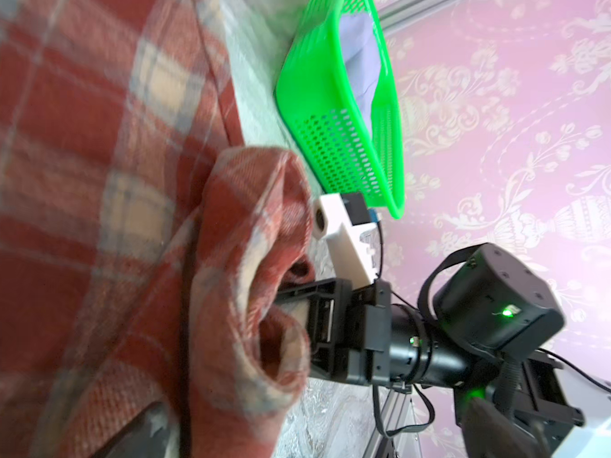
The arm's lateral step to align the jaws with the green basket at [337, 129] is 2 centimeters right.
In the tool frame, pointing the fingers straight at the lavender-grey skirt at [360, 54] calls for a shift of 5 centimeters right and 11 centimeters up.
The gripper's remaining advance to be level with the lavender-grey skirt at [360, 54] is 38 centimeters.
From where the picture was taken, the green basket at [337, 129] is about 34 centimeters away.
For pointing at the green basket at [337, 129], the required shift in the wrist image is up.
